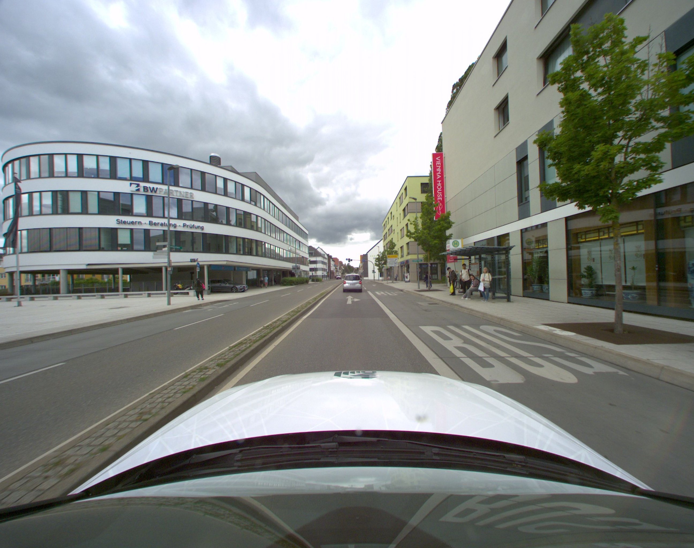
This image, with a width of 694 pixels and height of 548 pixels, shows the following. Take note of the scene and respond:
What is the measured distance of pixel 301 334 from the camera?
6594 mm

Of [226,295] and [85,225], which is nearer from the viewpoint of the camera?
[226,295]

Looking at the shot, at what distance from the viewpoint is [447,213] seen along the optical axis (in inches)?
753

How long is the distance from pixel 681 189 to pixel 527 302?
536 centimetres

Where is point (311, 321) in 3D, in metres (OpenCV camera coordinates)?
(-1.33, 1.58, 8.52)

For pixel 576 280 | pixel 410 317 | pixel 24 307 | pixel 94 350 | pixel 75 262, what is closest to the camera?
pixel 94 350

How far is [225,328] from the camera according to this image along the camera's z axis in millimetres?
7785

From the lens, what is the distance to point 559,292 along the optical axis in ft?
35.3

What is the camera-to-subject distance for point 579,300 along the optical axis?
9.81 m

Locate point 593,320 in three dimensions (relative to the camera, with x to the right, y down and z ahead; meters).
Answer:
(6.50, 1.28, 6.97)

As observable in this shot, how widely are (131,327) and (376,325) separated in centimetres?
858

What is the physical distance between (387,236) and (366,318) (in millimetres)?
56852

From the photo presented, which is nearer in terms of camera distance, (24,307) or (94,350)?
(94,350)

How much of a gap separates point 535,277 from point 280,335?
15291 millimetres

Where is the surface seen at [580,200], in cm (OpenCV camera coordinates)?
(577, -180, 657)

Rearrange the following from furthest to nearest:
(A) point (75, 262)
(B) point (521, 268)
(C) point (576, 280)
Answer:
(A) point (75, 262), (B) point (521, 268), (C) point (576, 280)

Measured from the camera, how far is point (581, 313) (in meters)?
8.08

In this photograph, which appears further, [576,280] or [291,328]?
[576,280]

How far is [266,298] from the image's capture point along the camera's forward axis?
18.8 m

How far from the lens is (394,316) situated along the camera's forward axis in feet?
30.4

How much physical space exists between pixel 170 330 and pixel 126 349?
2.18 m

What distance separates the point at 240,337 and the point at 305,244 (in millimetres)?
70628

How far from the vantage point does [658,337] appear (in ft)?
16.9
